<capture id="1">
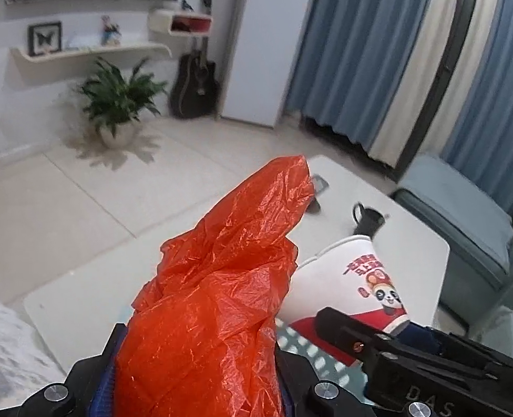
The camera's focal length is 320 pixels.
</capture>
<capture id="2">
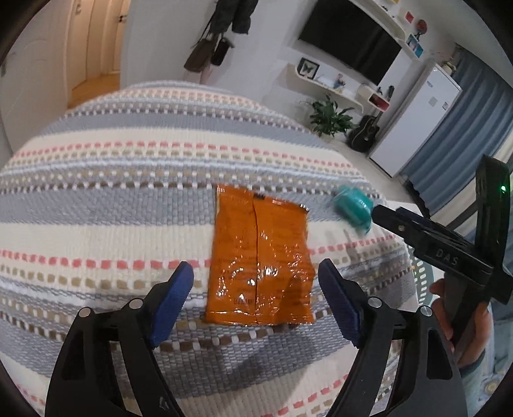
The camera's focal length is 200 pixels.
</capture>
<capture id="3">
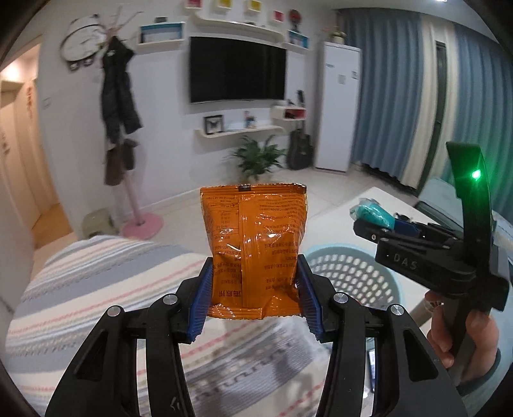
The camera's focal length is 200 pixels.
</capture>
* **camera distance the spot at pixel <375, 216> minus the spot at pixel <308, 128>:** -7.4 ft
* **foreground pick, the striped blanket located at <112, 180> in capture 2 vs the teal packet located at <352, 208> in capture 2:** The striped blanket
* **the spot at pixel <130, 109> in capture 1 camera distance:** 5.2 ft
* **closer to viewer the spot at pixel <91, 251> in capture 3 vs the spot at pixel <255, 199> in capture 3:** The spot at pixel <255, 199> in capture 3
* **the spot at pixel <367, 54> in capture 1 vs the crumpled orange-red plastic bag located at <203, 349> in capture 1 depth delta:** 6.8 ft
